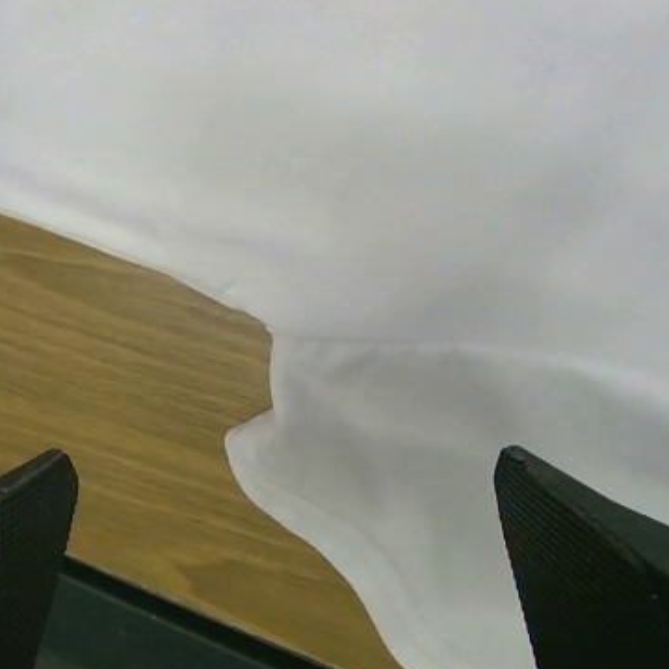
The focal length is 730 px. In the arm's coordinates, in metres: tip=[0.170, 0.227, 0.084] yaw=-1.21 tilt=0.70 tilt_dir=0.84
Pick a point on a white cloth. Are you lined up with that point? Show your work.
White cloth: at (541, 184)
Going straight down, the gripper lands at: (379, 376)
Error right in the picture ~ 0.042 m
Error up in the picture ~ 0.054 m
Picture right, in the arm's axes = (cos(yaw), sin(yaw)) = (cos(-1.21), sin(-1.21)) = (0.353, -0.936)
Picture up, in the arm's axes = (-sin(yaw), cos(yaw)) = (0.936, 0.353)
Move = error right * picture right + error up * picture up = 0.042 * (0.353, -0.936) + 0.054 * (0.936, 0.353) = (0.065, -0.020) m
Goal = tip + move = (0.170, 0.227) + (0.065, -0.020) = (0.235, 0.207) m
Length of the move = sqrt(0.065**2 + (-0.020)**2) = 0.068 m
Lined up (within 0.02 m)? 0.068 >= 0.02, so no
